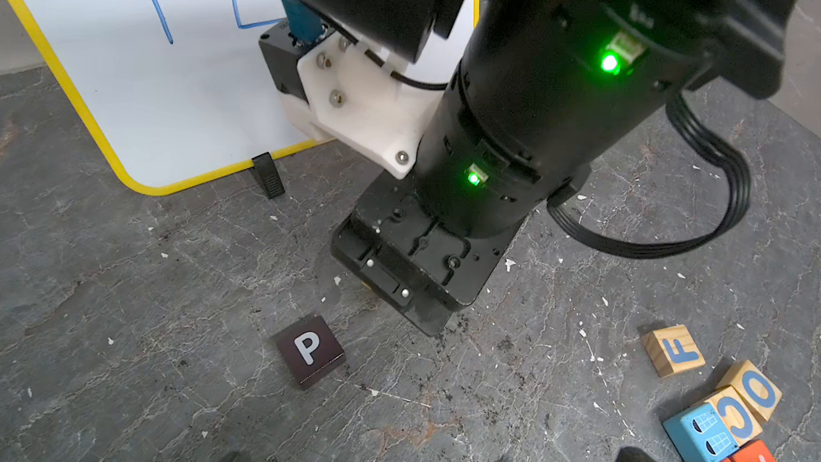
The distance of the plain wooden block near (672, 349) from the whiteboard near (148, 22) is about 38.4 cm.
